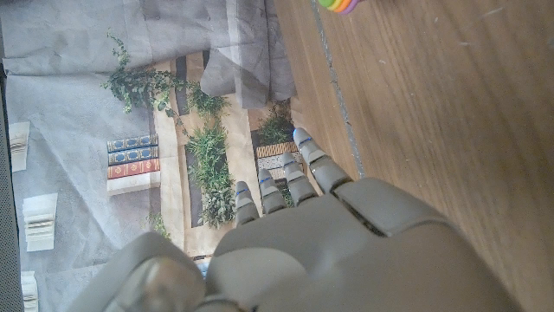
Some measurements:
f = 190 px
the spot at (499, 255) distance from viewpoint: 4.5 inches
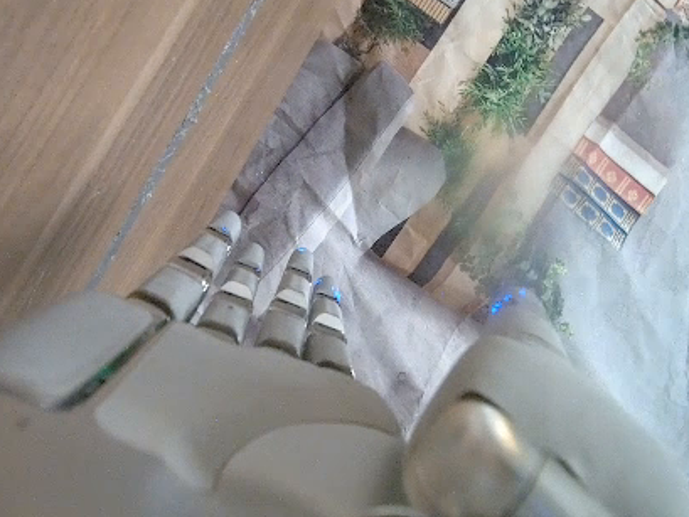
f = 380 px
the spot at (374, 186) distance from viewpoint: 22.8 inches
